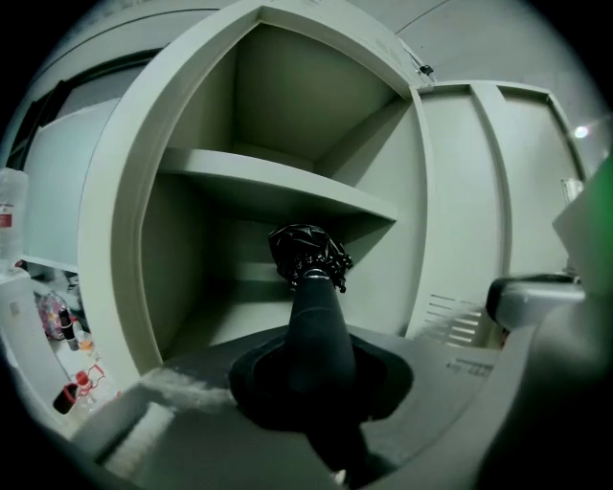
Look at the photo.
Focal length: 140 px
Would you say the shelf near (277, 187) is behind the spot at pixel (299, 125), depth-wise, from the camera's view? no
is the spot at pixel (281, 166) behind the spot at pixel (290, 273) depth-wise no
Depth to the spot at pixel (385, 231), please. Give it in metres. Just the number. 0.202
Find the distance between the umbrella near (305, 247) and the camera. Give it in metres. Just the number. 0.134
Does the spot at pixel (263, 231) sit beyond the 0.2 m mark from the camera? yes
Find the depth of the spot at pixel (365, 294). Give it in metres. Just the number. 0.225
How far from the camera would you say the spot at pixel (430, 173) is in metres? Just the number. 0.128
